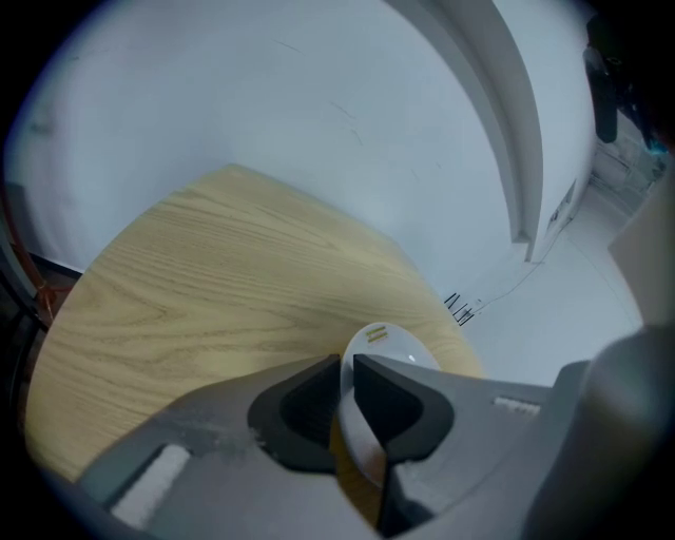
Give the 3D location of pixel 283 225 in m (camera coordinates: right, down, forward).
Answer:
(-0.084, -0.072, 0.224)

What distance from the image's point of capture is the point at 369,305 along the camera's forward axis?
0.201m

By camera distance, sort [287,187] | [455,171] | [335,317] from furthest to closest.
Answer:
[455,171], [287,187], [335,317]

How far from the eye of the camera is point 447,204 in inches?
21.60

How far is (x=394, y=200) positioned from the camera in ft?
1.635

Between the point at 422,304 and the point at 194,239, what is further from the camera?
the point at 422,304

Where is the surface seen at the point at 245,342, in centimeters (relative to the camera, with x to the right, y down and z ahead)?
(-6.4, 4.6, 9.3)

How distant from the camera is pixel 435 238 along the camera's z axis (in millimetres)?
667

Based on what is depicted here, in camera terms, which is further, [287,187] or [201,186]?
[287,187]

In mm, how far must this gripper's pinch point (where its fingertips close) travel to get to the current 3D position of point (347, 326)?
46

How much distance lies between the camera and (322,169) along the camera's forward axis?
38.1cm

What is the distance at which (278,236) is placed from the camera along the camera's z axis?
7.77 inches

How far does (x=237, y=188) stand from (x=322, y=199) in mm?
255

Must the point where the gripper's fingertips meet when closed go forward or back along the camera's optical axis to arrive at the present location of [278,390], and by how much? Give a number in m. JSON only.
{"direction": "back", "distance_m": 0.055}

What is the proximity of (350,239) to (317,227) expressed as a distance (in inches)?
3.08

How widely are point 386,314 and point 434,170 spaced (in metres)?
0.533

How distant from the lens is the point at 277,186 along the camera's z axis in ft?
1.091

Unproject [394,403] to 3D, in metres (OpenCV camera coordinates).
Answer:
(0.025, 0.060, 0.059)

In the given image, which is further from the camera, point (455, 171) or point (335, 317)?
point (455, 171)

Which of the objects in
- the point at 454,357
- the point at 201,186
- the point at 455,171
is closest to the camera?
the point at 201,186

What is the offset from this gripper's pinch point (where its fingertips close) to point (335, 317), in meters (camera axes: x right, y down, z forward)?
(-0.012, -0.009, 0.045)

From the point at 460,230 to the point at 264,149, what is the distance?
2.843 ft

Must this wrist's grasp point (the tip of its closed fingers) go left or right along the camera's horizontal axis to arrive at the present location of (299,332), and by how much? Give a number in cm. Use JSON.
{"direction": "left", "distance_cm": 4.1}

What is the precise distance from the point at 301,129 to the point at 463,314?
5.177 feet

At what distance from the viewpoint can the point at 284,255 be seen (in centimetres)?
17.7

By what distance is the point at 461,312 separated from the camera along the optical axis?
1.127 meters

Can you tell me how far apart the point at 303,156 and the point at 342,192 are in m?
0.150
